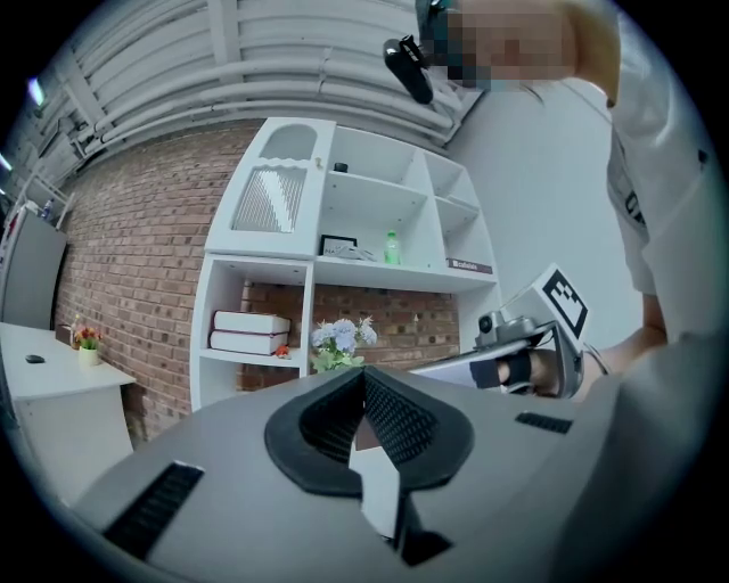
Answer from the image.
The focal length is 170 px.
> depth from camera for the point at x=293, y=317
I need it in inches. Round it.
The point at x=293, y=317 sits about 26 in away.
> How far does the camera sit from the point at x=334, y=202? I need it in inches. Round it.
Somewhere near 26 in.
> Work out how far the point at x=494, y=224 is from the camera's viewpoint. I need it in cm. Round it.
91 cm or so.
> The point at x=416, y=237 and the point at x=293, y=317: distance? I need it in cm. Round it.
Around 60 cm, point to point.
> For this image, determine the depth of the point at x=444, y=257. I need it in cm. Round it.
54 cm or so.
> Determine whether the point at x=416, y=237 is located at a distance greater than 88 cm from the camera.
Nope
